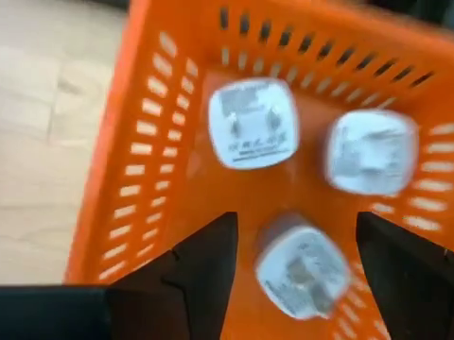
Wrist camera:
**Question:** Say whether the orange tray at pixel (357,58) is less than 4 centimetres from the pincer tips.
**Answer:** no

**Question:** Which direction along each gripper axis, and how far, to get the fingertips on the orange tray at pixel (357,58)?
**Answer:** right: 1.9 centimetres, up: 5.5 centimetres, forward: 1.3 centimetres

